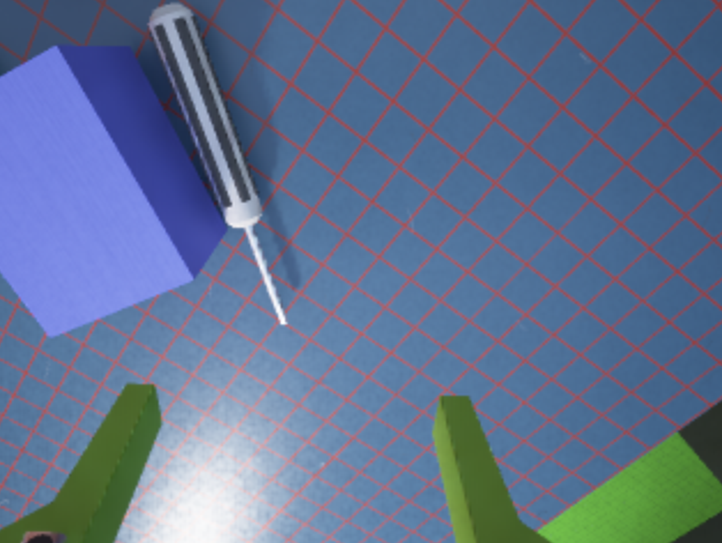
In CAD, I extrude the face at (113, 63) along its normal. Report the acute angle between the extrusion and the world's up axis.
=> Roughly 90°
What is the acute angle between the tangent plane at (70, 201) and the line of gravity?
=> Roughly 90°
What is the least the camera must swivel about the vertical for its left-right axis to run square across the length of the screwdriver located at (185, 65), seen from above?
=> Roughly 12°
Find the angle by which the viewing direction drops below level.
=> Roughly 67°
